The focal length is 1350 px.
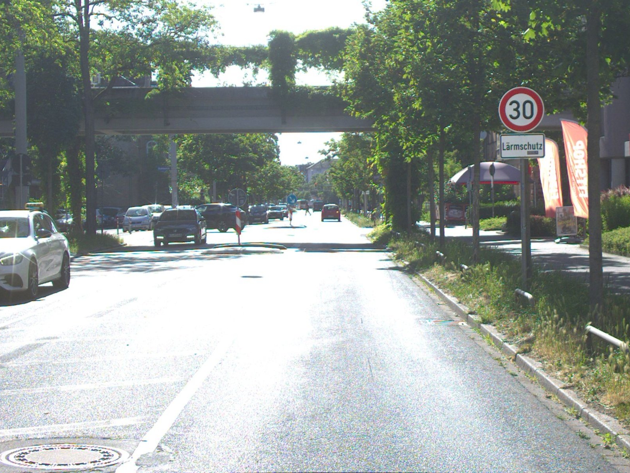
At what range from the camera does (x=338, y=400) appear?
11.0 meters

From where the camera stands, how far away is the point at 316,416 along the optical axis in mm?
10038

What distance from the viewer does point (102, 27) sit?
5134 cm

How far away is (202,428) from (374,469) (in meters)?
1.72

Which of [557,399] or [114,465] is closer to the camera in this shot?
[114,465]

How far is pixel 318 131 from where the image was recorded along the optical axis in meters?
59.7

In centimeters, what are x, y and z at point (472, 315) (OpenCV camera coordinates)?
(228, 114, 1955)

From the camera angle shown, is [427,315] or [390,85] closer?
[427,315]

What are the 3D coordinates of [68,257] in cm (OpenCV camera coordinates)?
(-444, 38, 2440)

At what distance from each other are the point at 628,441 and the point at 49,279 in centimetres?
1522

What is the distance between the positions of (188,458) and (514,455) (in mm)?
2101

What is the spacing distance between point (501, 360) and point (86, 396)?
500 centimetres

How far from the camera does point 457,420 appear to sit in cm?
1007

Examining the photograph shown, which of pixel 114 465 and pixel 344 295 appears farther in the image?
pixel 344 295

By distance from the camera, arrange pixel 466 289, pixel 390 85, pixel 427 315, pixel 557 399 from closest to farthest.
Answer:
pixel 557 399, pixel 427 315, pixel 466 289, pixel 390 85

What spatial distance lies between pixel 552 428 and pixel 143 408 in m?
3.11

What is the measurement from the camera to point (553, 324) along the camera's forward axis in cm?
1515

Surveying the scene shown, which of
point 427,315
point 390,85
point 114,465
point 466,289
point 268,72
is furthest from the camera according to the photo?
point 268,72

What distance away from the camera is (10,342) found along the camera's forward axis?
49.5 ft

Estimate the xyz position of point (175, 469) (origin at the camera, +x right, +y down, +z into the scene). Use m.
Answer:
(-0.82, 1.36, 7.97)

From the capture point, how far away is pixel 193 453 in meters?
8.56

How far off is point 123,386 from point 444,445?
355cm

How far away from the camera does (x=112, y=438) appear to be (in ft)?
29.6
